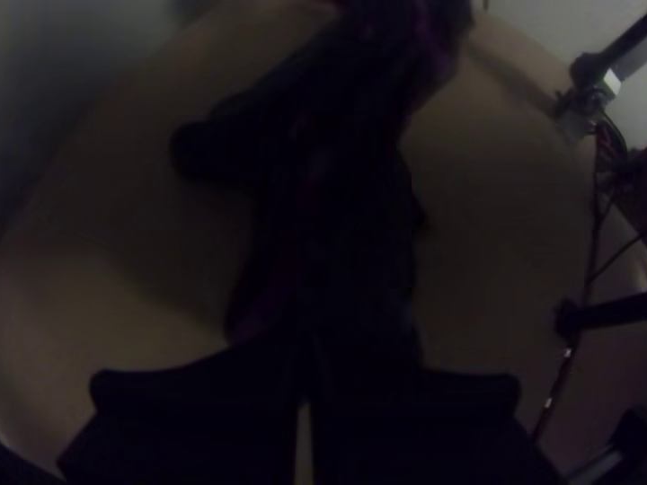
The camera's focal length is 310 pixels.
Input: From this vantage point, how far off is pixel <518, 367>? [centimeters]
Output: 27.4 cm.
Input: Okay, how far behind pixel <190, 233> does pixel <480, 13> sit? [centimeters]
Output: 19.3 cm.
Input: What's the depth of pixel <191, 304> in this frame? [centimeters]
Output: 28.4 cm.
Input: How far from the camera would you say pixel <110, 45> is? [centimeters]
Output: 39.6 cm.
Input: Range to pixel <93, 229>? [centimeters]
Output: 30.4 cm.
